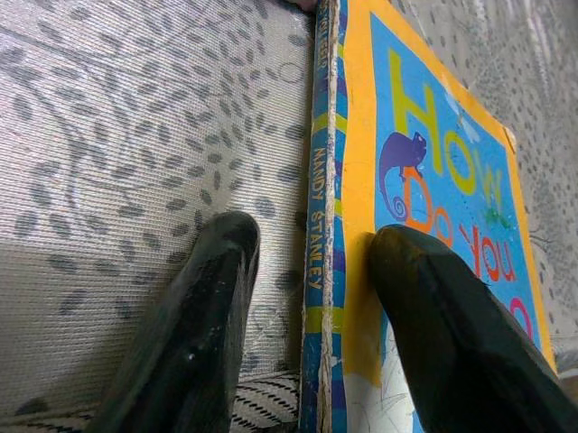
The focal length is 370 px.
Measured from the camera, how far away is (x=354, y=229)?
0.107 metres

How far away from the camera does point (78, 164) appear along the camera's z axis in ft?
0.273

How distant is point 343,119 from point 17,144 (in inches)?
3.50

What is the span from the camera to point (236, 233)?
8.7 cm

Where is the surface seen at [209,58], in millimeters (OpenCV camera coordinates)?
(-25, -49, 113)

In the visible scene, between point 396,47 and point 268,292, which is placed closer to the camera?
point 268,292

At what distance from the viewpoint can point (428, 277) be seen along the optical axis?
7.1 cm

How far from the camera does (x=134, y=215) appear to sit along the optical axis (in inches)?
3.45

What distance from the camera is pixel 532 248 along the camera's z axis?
24.5cm

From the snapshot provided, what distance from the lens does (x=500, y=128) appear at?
248 millimetres

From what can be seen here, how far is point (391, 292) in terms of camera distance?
9.0cm

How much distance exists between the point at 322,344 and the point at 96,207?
0.061 m

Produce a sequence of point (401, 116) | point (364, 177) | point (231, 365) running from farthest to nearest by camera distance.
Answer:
point (401, 116) > point (364, 177) > point (231, 365)

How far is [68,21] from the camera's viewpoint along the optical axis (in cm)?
8.9

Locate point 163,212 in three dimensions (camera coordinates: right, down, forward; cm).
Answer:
(-3.2, -0.1, 9.2)

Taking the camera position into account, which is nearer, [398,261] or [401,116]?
[398,261]

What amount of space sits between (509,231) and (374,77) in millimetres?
126

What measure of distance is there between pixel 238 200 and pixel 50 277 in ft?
0.165

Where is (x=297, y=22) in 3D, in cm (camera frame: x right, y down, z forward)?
(0.3, -7.4, 13.8)

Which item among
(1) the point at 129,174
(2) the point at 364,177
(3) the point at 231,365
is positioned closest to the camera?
(3) the point at 231,365

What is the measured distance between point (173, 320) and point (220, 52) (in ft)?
0.292

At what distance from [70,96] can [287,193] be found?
2.44 inches
